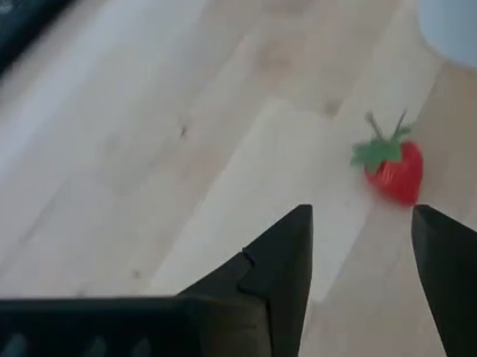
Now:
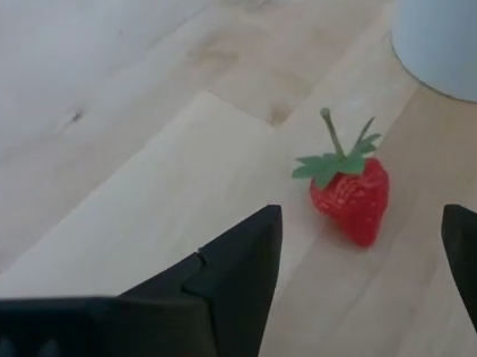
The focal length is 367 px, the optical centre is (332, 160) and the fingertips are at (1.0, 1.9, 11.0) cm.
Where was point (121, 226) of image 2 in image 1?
[236, 210]
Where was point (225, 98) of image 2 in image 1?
[287, 100]
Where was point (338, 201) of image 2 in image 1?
[386, 180]
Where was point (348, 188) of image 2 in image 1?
[392, 170]
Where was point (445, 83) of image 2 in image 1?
[467, 56]
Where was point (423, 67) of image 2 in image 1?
[448, 47]
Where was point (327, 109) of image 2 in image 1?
[370, 111]
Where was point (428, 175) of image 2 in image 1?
[457, 144]
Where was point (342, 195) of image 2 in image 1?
[388, 176]
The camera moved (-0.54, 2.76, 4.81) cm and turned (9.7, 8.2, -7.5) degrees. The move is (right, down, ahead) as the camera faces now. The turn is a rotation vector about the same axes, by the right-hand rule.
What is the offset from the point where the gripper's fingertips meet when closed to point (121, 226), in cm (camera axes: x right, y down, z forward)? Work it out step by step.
Match in image 1: (236, 210)
Lens distortion: small
Without the rotation = (236, 210) rotated by (-9.7, -8.2, 7.5) degrees = (162, 262)
Parallax in x = 162 - 121 = 41 px
Pixels from centre = 162 - 332 = -170 px
Depth = (focal length × move right - pixels from centre × move ahead) / parallax = (367 × (-0.54) - (-170) × 4.81) / 41 = (-198.18 - (-817.7)) / 41 = 619.52 / 41 = 15.1 cm
Right of the camera = (x - centre x) × depth / focal length = (121 - 332) × 15.1 / 367 = -8.7 cm
Down from the camera = (y - centre y) × depth / focal length = (226 - 160) × 15.1 / 367 = 2.7 cm
From the fingertips = (right, down, depth) - fingertips = (-8.7, 2.7, 15.1) - (1.0, 1.9, 11.0) = (-9.7, 0.8, 4.1) cm
Between the fingers? no
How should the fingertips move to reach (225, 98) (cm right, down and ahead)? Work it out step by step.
Match in image 1: (287, 100)
Lens distortion: small
Without the rotation = (287, 100) rotated by (-9.7, -8.2, 7.5) degrees = (238, 153)
Parallax in y = 153 - 98 = 55 px
Pixels from centre = 153 - 160 = -7 px
Depth = (focal length × move down - pixels from centre × move ahead) / parallax = (367 × 2.76 - (-7) × 4.81) / 55 = (1012.92 - (-33.67)) / 55 = 1046.59 / 55 = 19.0 cm
Right of the camera = (x - centre x) × depth / focal length = (225 - 332) × 19.0 / 367 = -5.5 cm
Down from the camera = (y - centre y) × depth / focal length = (98 - 160) × 19.0 / 367 = -3.2 cm
From the fingertips = (right, down, depth) - fingertips = (-5.5, -3.2, 19.0) - (1.0, 1.9, 11.0) = (-6.5, -5.1, 8.0) cm
Between the fingers? no
